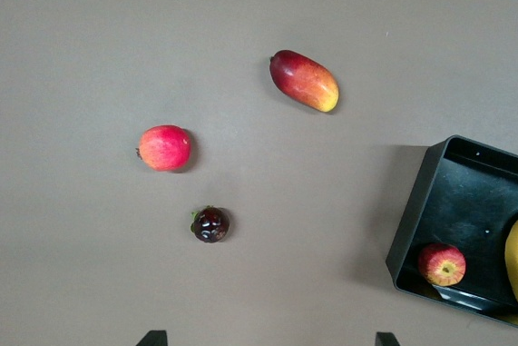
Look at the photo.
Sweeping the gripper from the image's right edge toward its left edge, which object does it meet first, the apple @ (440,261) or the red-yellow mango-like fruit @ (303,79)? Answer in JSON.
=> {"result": "the apple"}
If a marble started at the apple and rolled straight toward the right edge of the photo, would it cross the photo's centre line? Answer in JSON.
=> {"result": "no"}
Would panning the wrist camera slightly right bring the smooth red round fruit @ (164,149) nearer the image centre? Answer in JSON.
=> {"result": "no"}
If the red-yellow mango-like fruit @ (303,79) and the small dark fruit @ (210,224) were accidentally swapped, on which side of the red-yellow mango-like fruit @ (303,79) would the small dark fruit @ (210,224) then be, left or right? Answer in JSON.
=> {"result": "right"}
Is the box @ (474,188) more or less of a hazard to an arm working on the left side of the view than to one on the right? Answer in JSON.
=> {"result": "less"}
